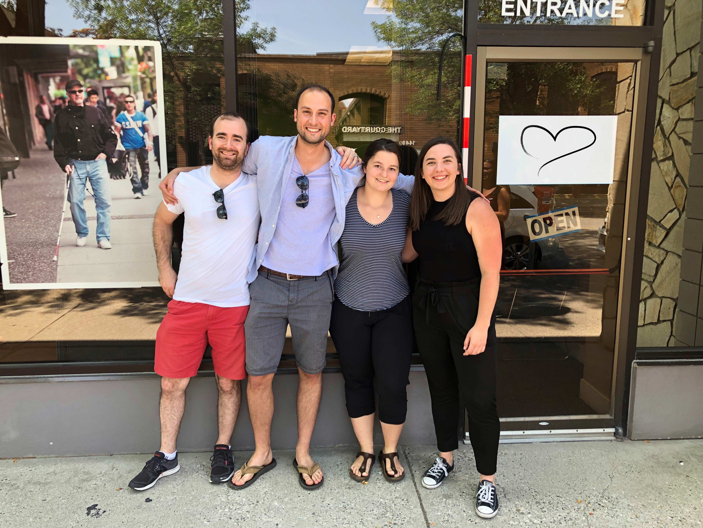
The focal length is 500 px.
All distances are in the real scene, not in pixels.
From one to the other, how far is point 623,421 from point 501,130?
207 centimetres

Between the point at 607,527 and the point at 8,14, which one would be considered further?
the point at 8,14

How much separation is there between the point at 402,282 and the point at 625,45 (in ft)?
6.53

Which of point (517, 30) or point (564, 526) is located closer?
point (564, 526)

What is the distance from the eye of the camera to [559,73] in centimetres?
310

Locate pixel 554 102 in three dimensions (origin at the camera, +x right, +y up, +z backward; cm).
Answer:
(126, 100, -311)

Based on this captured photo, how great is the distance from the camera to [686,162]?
407 centimetres

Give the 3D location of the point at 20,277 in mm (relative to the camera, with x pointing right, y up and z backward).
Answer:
(-2122, -84, -3213)

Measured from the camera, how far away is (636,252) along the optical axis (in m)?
3.23

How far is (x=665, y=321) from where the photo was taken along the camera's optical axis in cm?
432

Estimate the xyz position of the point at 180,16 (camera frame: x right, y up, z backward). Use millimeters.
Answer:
(-1045, 1515, -3068)

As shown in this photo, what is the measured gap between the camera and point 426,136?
3.18 meters

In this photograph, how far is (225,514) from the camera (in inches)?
102

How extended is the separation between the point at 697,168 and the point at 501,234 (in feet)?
6.43

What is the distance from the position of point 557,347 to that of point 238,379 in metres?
2.21

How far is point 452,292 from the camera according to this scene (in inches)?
101

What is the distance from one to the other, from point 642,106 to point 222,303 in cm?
280

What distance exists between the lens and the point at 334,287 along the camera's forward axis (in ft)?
9.22

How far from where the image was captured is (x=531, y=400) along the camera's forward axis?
3.40 m

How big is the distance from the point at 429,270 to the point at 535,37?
160 centimetres
